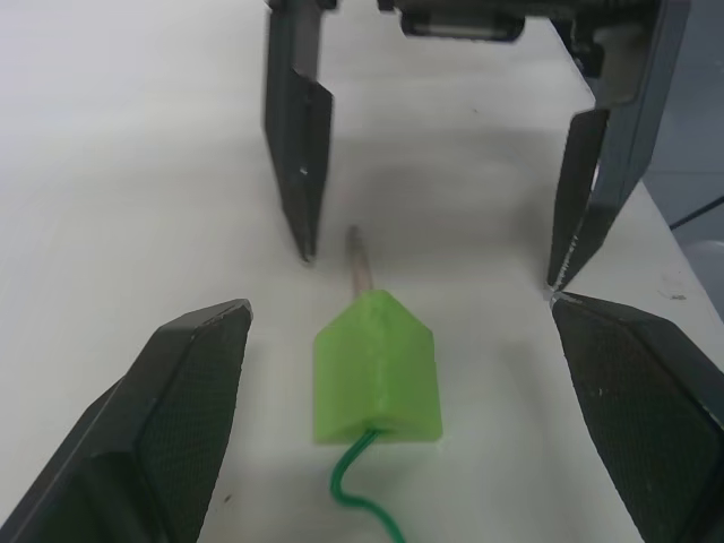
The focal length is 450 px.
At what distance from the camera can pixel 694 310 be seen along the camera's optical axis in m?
0.13

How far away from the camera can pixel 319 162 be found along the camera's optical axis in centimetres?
12.5

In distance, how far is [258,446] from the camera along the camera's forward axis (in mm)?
104

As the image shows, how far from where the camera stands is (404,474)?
102 millimetres

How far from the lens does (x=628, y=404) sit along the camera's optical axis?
7.2 centimetres

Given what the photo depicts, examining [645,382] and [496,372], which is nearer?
[645,382]

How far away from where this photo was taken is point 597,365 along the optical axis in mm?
81

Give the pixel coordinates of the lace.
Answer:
(337, 479)

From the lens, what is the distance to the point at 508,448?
10.4 centimetres

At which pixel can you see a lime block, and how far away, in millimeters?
[376, 369], 90 millimeters

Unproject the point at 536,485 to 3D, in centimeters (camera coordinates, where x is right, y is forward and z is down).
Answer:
(3.9, 9.7, 4.8)

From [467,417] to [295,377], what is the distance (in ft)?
0.14

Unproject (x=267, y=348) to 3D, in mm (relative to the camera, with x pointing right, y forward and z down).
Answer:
(-25, 118, 21)

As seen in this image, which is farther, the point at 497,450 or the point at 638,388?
the point at 497,450

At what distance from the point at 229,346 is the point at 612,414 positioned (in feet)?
0.24

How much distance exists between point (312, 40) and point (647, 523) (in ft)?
0.42

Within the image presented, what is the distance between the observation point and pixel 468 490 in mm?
100

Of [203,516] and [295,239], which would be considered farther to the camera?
[295,239]
